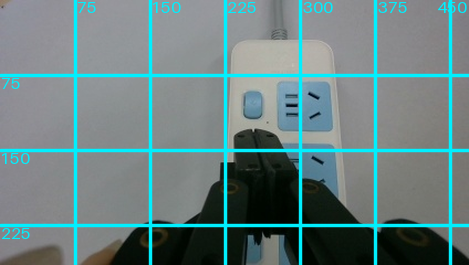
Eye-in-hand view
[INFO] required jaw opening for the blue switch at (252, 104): 1 centimetre
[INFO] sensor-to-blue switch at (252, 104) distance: 16 centimetres
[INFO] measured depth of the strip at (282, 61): 16 centimetres
